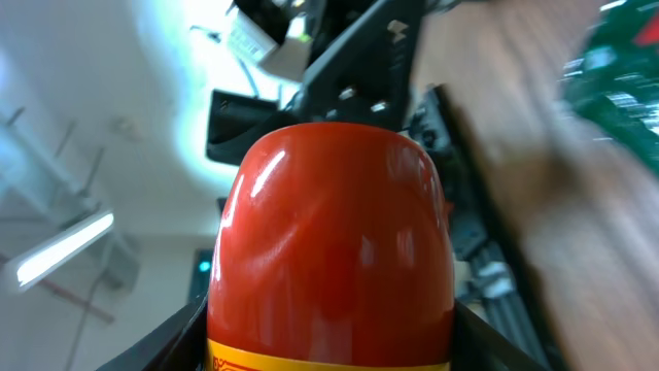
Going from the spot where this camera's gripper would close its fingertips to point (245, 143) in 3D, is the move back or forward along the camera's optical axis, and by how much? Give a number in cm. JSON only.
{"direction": "forward", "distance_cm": 19.1}

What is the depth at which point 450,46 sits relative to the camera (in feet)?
1.495

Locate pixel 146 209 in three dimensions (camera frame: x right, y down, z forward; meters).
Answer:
(-1.694, 0.236, 3.135)

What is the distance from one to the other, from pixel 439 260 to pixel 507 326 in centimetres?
29.2

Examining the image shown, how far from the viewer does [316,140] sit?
0.263 ft

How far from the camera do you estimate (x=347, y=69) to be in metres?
0.183

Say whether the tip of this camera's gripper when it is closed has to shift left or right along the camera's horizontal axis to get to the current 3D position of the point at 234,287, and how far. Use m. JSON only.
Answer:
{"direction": "left", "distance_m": 0.020}

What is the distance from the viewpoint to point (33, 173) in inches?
84.73

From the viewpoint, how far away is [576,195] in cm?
25.8

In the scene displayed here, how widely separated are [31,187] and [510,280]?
2763 millimetres

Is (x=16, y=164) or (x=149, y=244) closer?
(x=16, y=164)

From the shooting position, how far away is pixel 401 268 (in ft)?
0.237

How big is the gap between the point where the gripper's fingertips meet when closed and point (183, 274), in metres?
3.698

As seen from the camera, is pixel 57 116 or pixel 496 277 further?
pixel 57 116

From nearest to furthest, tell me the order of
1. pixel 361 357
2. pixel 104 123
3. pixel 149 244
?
pixel 361 357 < pixel 104 123 < pixel 149 244

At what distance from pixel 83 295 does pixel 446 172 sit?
10.835 feet

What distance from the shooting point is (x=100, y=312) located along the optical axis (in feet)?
9.554

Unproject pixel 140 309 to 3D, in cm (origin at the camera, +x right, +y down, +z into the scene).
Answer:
(-174.6, 117.5, 311.4)

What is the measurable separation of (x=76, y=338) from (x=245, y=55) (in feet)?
11.262

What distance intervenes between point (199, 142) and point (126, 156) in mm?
589

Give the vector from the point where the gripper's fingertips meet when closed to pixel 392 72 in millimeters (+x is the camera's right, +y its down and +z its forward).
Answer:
(37, -96, 88)

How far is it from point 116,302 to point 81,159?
4.543 ft

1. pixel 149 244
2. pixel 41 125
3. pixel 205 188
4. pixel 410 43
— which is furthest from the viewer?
pixel 149 244

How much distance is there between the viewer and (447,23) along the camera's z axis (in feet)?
1.520

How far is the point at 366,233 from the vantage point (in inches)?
2.83

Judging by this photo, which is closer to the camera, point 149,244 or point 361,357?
point 361,357

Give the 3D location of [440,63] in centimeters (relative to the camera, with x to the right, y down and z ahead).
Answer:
(16.7, -17.7, 48.6)
